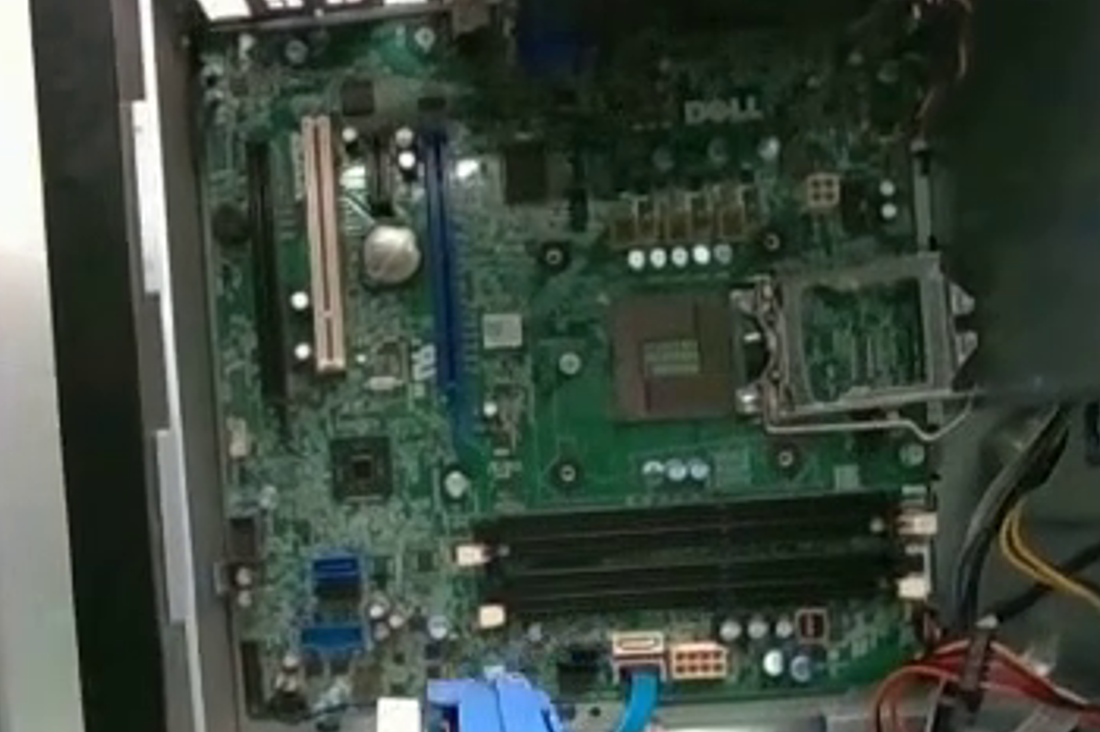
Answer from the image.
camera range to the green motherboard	430 mm
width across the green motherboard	244 mm
